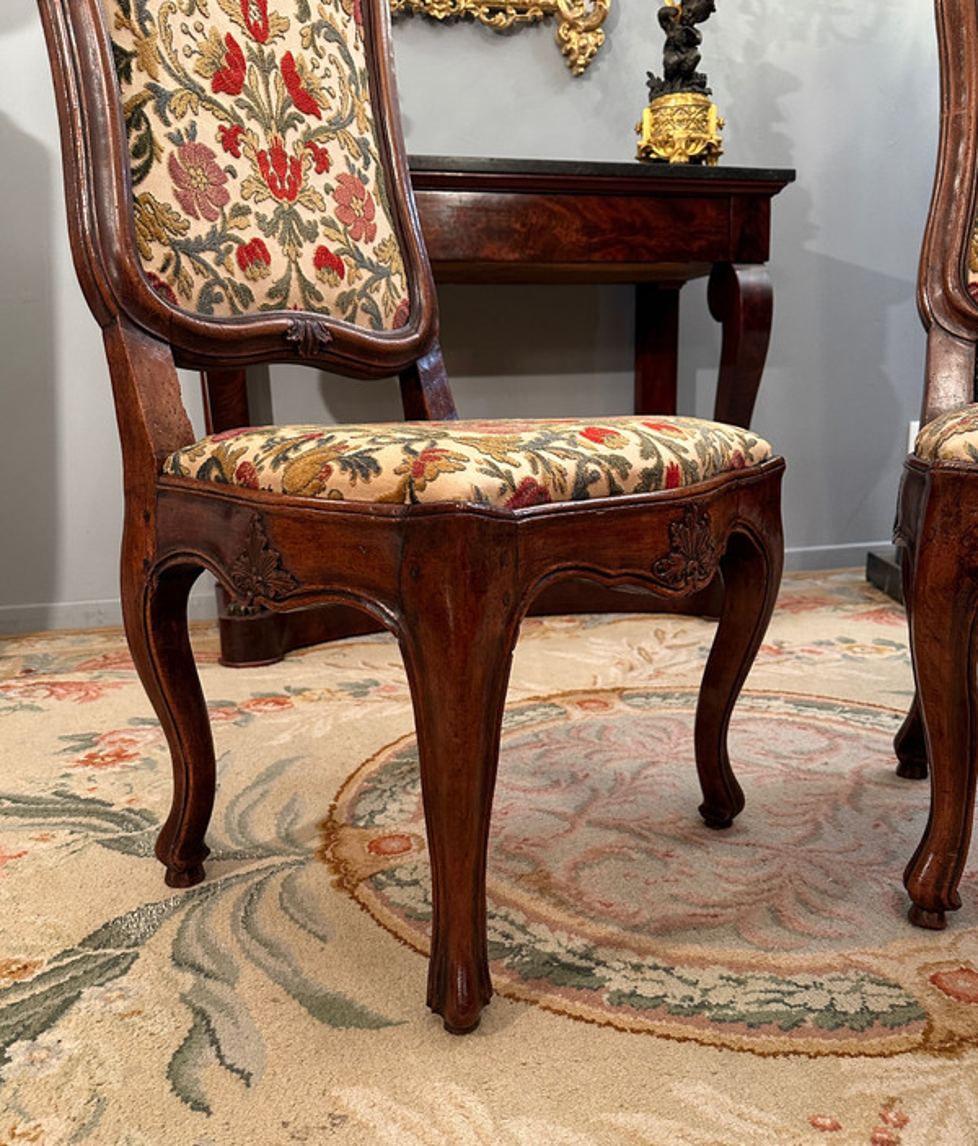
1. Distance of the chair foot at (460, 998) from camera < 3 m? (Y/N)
Y
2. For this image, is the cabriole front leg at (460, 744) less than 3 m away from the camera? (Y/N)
Y
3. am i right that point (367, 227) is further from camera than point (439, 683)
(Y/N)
Y
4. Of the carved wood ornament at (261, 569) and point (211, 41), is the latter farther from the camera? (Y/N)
Y
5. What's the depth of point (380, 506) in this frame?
1.21 m
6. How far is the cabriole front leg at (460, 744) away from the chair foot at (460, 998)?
0.21 m
